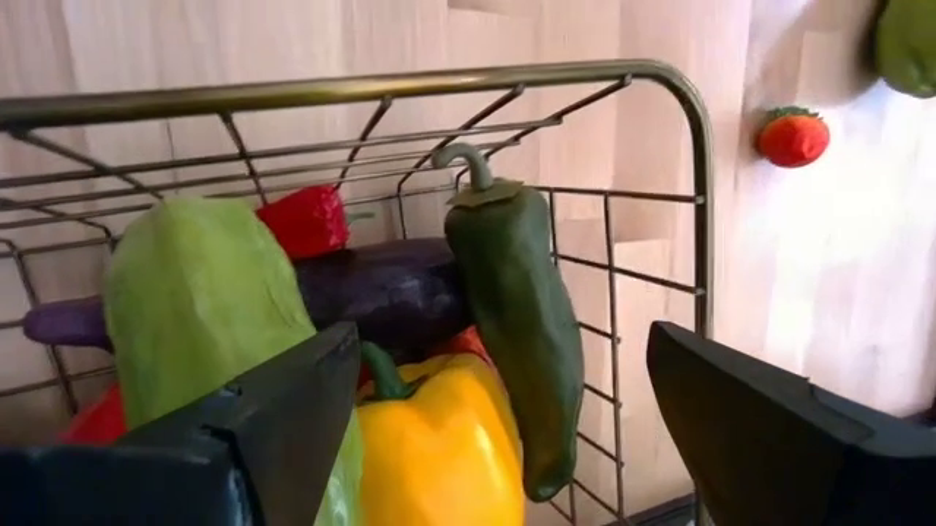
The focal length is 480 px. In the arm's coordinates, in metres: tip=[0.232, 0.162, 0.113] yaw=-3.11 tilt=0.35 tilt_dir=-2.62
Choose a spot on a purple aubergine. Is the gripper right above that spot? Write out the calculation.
Purple aubergine: pixel (372, 292)
Spot straight below the gripper: (427, 269)
Error right in the picture ≈ -0.022 m
Error up in the picture ≈ -0.008 m
Picture right, in the arm's axes = (cos(yaw), sin(yaw)) = (cos(-3.11), sin(-3.11)) = (-1.000, -0.032)
Picture up, in the arm's axes = (-sin(yaw), cos(yaw)) = (0.032, -1.000)
Move = error right × picture right + error up × picture up = -0.022 × (-1.000, -0.032) + (-0.008) × (0.032, -1.000) = (0.022, 0.009) m
New position = tip + move = (0.232, 0.162) + (0.022, 0.009) = (0.254, 0.171) m
Length of the move = √(0.022² + 0.009²) = 0.024 m
Lined up (within 0.02 m)? 0.024 ≥ 0.02, so no
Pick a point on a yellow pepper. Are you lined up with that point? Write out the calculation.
Yellow pepper: pixel (438, 453)
Spot straight below the gripper: (427, 269)
Error right in the picture ≈ -0.009 m (measured in the arm's xy plane; from this camera angle, the point appears right of the landing spot)
Error up in the picture ≈ -0.047 m
Picture right, in the arm's axes = (cos(yaw), sin(yaw)) = (cos(-3.11), sin(-3.11)) = (-1.000, -0.032)
Picture up, in the arm's axes = (-sin(yaw), cos(yaw)) = (0.032, -1.000)
Move = error right × picture right + error up × picture up = -0.009 × (-1.000, -0.032) + (-0.047) × (0.032, -1.000) = (0.007, 0.047) m
New position = tip + move = (0.232, 0.162) + (0.007, 0.047) = (0.239, 0.209) m
Length of the move = √(0.007² + 0.047²) = 0.048 m
Lined up (within 0.02 m)? 0.048 ≥ 0.02, so no
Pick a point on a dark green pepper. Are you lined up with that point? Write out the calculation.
Dark green pepper: pixel (515, 316)
Spot straight below the gripper: (427, 269)
Error right in the picture ≈ 0.022 m
Error up in the picture ≈ -0.010 m
Picture right, in the arm's axes = (cos(yaw), sin(yaw)) = (cos(-3.11), sin(-3.11)) = (-1.000, -0.032)
Picture up, in the arm's axes = (-sin(yaw), cos(yaw)) = (0.032, -1.000)
Move = error right × picture right + error up × picture up = 0.022 × (-1.000, -0.032) + (-0.010) × (0.032, -1.000) = (-0.022, 0.009) m
New position = tip + move = (0.232, 0.162) + (-0.022, 0.009) = (0.210, 0.171) m
Length of the move = √((-0.022)² + 0.009²) = 0.024 m
Lined up (within 0.02 m)? 0.024 ≥ 0.02, so no
